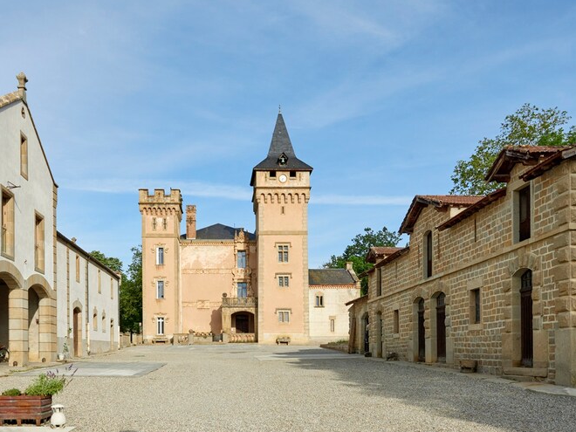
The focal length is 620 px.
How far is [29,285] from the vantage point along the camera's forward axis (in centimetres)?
2201

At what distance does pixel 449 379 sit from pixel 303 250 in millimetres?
38274

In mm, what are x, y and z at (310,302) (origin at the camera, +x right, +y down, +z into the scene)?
(2109, 8478, 60367)

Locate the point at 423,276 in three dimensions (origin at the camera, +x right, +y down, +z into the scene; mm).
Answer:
(5371, 2445, 25138)

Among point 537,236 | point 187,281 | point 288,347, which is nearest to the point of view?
point 537,236

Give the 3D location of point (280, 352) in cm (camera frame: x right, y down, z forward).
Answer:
(-47, 825, 3710)

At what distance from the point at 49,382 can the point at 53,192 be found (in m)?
17.9

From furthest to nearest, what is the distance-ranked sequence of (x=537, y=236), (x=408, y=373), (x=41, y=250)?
(x=41, y=250) > (x=408, y=373) > (x=537, y=236)

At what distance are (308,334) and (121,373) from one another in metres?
38.0

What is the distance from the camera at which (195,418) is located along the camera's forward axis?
9.63m

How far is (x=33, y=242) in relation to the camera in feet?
75.7

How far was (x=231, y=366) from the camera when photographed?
22221 millimetres

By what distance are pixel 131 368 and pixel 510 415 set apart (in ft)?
43.5

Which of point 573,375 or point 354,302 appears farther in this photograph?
point 354,302

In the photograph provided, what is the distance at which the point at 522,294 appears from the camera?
17.0 m

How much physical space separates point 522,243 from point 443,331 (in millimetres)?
8058

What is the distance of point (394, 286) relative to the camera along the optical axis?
2911 cm

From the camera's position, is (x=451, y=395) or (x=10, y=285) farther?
(x=10, y=285)

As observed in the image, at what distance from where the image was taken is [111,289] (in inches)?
1600

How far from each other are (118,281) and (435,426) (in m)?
37.2

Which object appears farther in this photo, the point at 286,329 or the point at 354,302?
the point at 286,329

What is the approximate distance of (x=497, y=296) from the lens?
18101 mm

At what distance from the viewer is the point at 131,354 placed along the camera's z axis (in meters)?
33.6
